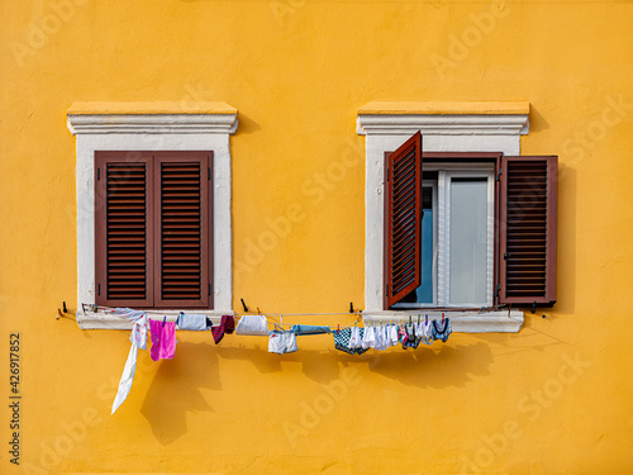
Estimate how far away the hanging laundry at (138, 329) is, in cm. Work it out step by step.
Opposite edges: (144, 313), (142, 349)
True size: about 28.1 cm
Size in the image = sqrt((144 - 142)^2 + (349 - 313)^2) = 36 px
Focal length: about 670 px
Distance from the camera = focal length * true size / size in the image = 670 * 28.1 / 36 = 523.0 cm
